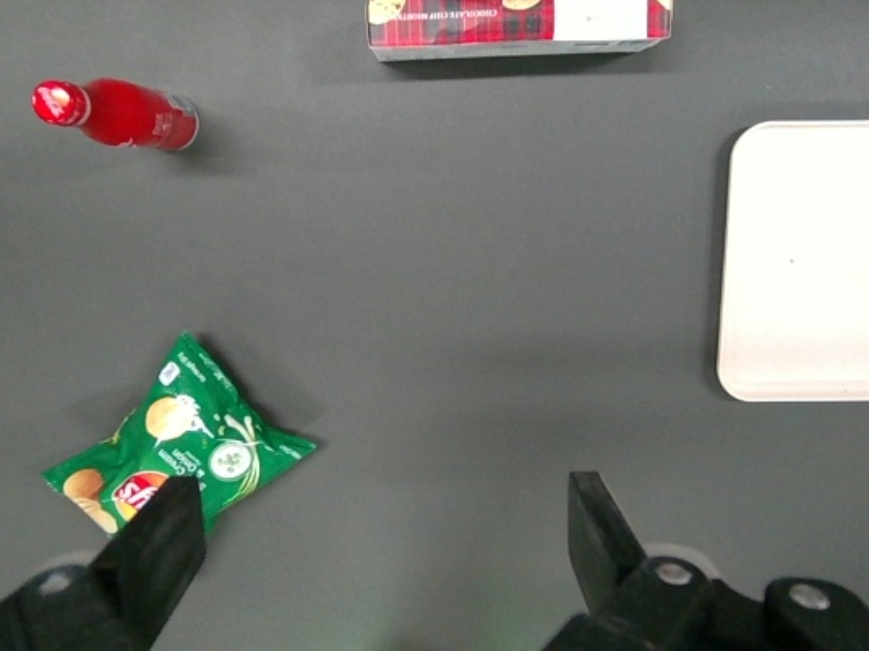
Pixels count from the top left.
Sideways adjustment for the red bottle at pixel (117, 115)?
left 19.9 centimetres
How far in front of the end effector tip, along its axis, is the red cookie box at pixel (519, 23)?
approximately 35.0 centimetres
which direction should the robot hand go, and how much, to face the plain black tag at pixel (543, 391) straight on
no plain black tag in this image
